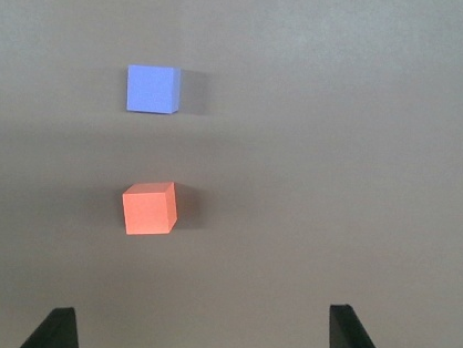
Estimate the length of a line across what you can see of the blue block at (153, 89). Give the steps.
Physical size ≈ 6.0 cm
Edge pixels: (152, 112), (155, 66)
Size in the image = √((155 - 152)² + (112 - 66)²) = 46 px
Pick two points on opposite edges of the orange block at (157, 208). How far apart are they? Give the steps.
Physical size ≈ 7.2 cm
Edge pixels: (124, 210), (175, 207)
Size in the image = √((175 - 124)² + (210 - 207)²) = 51 px
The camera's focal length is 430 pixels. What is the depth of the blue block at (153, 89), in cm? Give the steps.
Distance from the camera = focal length × physical size / size in the image = 430 × 6.0 / 46 = 56.1 cm
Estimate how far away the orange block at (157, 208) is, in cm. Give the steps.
Distance from the camera = focal length × physical size / size in the image = 430 × 7.2 / 51 = 60.7 cm
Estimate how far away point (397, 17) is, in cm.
58.7
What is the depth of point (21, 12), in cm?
62.1
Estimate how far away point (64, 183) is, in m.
0.669
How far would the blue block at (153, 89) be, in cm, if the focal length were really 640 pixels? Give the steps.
Distance from the camera = focal length × physical size / size in the image = 640 × 6.0 / 46 = 83.5 cm
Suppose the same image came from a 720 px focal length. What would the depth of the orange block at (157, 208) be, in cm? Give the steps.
Distance from the camera = focal length × physical size / size in the image = 720 × 7.2 / 51 = 101.6 cm
